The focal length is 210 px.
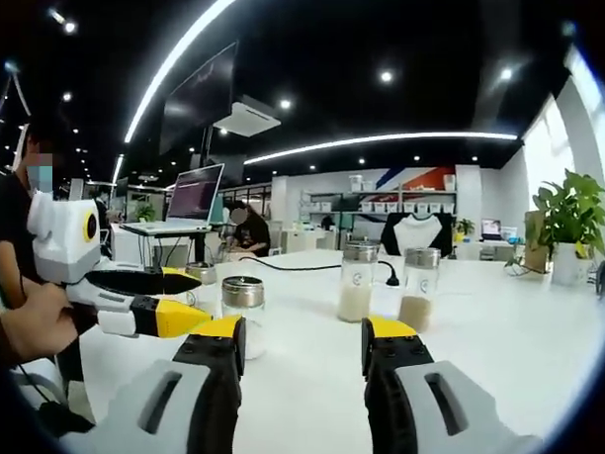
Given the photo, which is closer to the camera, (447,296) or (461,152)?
(447,296)

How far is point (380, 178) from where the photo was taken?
5.22m

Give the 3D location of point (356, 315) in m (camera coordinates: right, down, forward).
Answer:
(0.082, 0.135, 0.292)

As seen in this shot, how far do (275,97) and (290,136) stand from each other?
1.47 m

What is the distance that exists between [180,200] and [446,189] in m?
5.02

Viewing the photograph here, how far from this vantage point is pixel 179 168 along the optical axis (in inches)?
196.41

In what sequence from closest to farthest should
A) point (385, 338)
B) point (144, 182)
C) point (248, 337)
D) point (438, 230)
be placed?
point (385, 338)
point (248, 337)
point (438, 230)
point (144, 182)

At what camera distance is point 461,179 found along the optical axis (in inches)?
149.09

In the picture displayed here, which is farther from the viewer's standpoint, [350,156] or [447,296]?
[350,156]

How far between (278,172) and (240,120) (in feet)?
9.62

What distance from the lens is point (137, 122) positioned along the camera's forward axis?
247.4 centimetres

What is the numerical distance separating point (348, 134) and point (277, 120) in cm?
181.1

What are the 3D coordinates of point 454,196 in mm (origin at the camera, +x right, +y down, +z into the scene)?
(3534, -707, 3882)

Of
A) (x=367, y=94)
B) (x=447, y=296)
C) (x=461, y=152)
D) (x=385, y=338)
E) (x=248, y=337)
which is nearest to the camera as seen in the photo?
(x=385, y=338)

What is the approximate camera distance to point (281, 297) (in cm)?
40.6

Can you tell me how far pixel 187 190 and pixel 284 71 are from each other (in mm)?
2514

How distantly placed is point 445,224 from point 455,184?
4155 millimetres

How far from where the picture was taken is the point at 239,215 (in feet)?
7.12

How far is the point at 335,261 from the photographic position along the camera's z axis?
2.798 feet

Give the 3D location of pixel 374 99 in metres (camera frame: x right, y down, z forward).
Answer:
(1.174, -2.089, 2.807)

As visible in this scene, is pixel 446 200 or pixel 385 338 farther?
pixel 446 200

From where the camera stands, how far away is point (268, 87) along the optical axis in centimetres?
266.3

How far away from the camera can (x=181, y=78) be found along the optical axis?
208.5 cm
